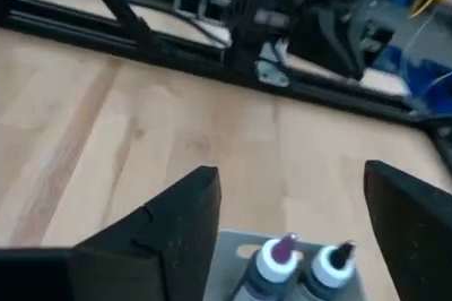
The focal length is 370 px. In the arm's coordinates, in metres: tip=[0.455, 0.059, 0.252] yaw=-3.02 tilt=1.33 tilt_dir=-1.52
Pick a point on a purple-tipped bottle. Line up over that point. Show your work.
Purple-tipped bottle: at (260, 290)
Spot straight below the gripper: below the image
Error right in the image ≈ 0.044 m
Error up in the image ≈ 0.066 m
Image right, in the arm's axes = (cos(yaw), sin(yaw)) = (cos(-3.02), sin(-3.02)) = (-0.993, -0.121)
Image up, in the arm's axes = (-sin(yaw), cos(yaw)) = (0.121, -0.993)
Move = error right × image right + error up × image up = 0.044 × (-0.993, -0.121) + 0.066 × (0.121, -0.993) = (-0.036, -0.071) m
Target = tip + move = (0.455, 0.059) + (-0.036, -0.071) = (0.419, -0.012) m
Distance to move = √((-0.036)² + (-0.071)²) = 0.080 m
Lined up already (within 0.02 m)? 0.080 ≥ 0.02, so no
